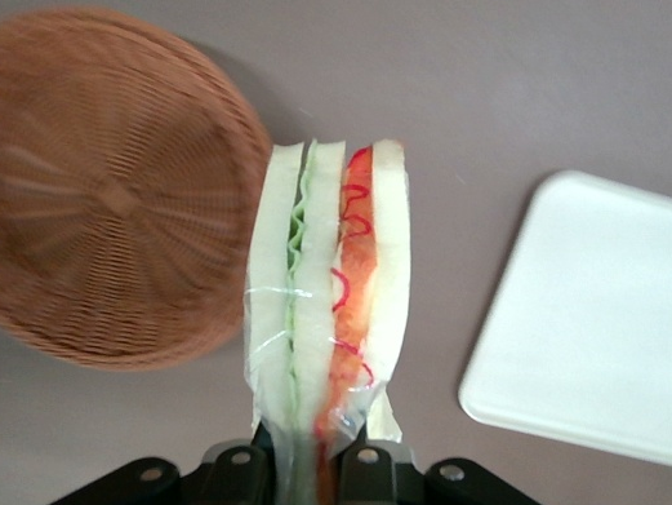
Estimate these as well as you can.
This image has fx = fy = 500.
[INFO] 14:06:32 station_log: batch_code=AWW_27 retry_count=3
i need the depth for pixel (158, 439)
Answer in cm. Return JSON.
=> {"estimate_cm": 54.2}
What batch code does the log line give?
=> The batch code is AWW_27.
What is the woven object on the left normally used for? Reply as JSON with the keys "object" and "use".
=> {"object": "basket", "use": "holding or serving items such as bread or fruit"}
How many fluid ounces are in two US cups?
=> Two US cups hold 16 US fluid ounces.
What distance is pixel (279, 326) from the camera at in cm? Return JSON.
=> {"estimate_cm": 12.7}
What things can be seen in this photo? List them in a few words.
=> Wicker basket, sandwich, white tray, black gripper
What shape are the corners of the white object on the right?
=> Its corners are rounded.
